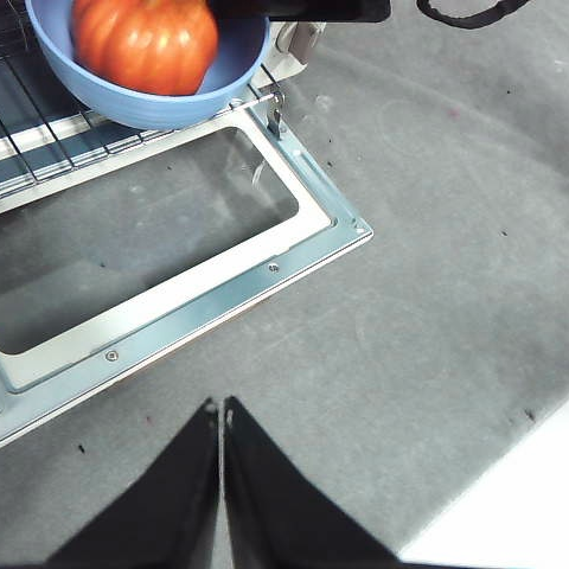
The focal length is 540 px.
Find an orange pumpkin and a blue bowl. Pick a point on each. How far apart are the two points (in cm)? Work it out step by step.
Orange pumpkin: pixel (151, 46), depth: about 28.3 cm
Blue bowl: pixel (243, 38), depth: about 32.7 cm
Gap across the image: about 5.6 cm
Depth gap = 32.7 - 28.3 = 4.4 cm
Distance = sqrt(gap across the image^2 + depth gap^2) = sqrt(5.6^2 + 4.4^2) = 7.1 cm
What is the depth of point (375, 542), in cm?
6.8
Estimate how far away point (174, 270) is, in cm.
39.0
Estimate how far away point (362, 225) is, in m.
0.388
